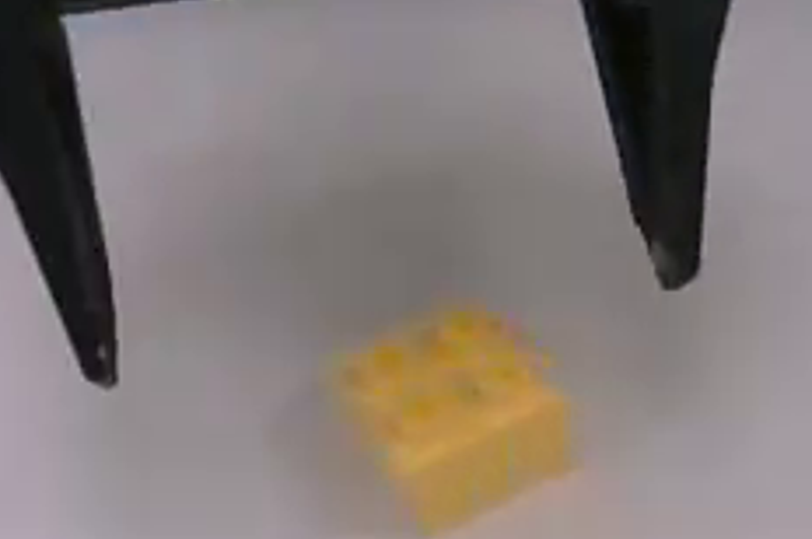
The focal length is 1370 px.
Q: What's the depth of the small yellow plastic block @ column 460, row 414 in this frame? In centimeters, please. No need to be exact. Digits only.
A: 25
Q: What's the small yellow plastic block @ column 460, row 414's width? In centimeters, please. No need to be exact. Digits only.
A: 3
